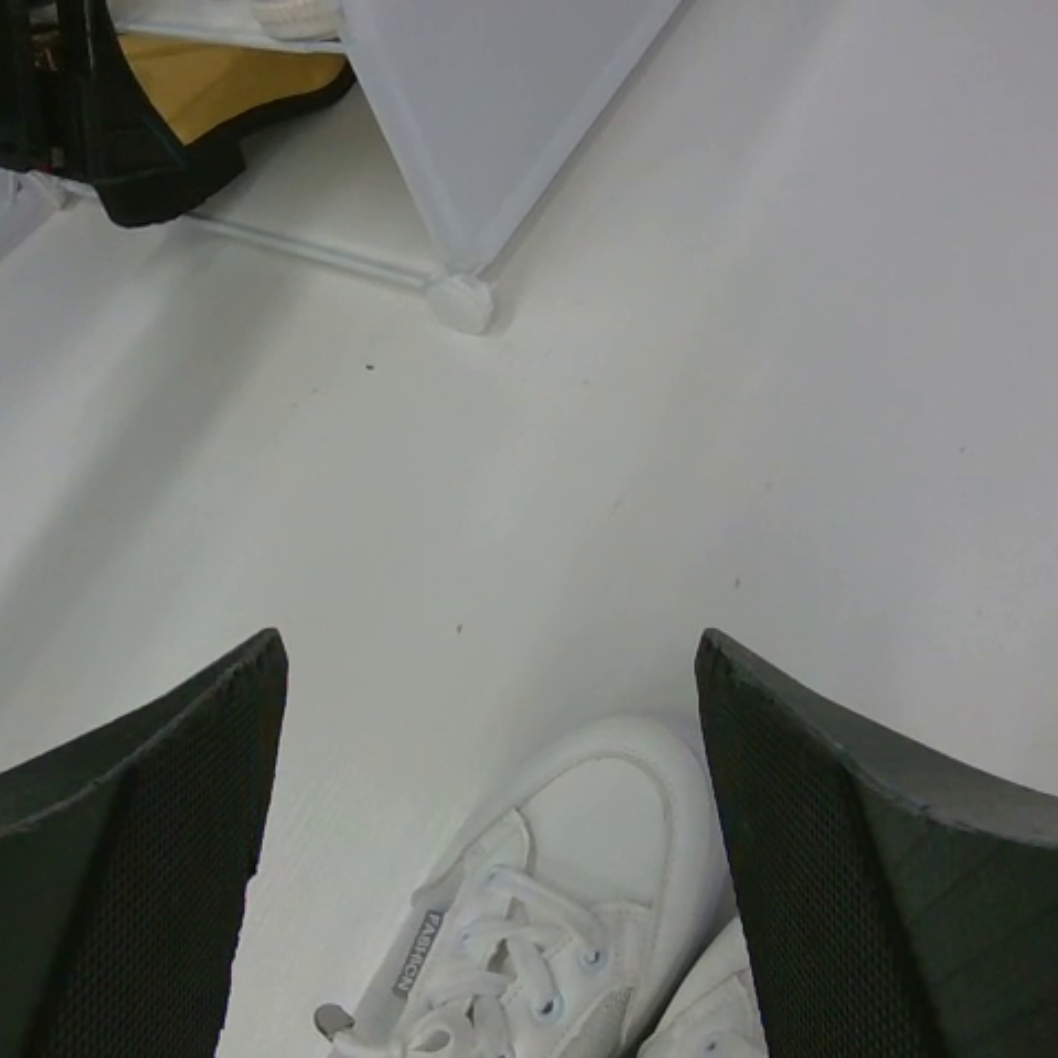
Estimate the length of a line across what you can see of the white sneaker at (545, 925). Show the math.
Actual size ≈ 8.1 cm
Edge pixels: (451, 850), (655, 1012)
Size in pixels = √((655 − 451)² + (1012 − 850)²) = 260 px
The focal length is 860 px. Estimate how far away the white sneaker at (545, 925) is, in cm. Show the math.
Depth = focal length × actual size ÷ size in pixels = 860 × 8.1 ÷ 260 = 26.8 cm
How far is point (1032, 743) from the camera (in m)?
0.294
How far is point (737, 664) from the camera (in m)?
0.125
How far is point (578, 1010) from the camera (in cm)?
24.2
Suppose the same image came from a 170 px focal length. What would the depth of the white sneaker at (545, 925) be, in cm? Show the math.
Depth = focal length × actual size ÷ size in pixels = 170 × 8.1 ÷ 260 = 5.3 cm
